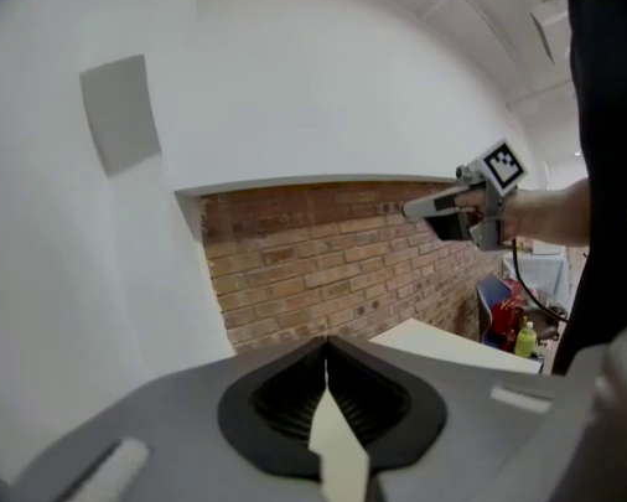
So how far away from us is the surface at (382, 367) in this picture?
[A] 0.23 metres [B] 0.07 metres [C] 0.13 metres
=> B
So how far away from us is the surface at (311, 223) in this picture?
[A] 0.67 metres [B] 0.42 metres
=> A
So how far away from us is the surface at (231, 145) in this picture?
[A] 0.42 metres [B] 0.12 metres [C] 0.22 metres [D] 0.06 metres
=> A
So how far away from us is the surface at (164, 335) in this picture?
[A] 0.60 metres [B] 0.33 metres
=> B
